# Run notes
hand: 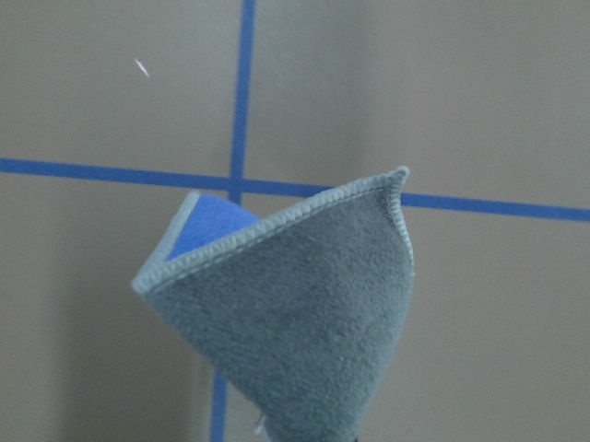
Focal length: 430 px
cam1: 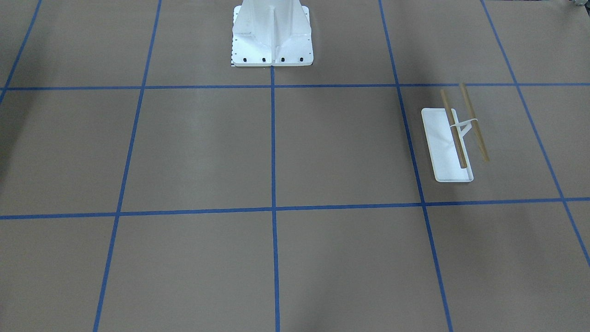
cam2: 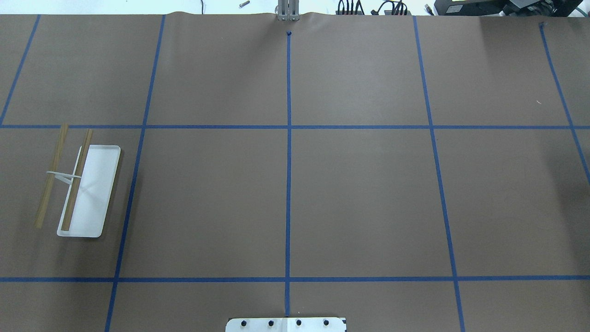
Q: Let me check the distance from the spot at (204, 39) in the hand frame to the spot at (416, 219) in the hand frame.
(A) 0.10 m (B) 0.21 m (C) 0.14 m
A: (B)
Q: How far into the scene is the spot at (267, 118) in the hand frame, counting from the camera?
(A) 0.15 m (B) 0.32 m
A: (B)
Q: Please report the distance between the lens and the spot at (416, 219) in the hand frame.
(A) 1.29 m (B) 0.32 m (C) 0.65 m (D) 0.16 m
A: (B)
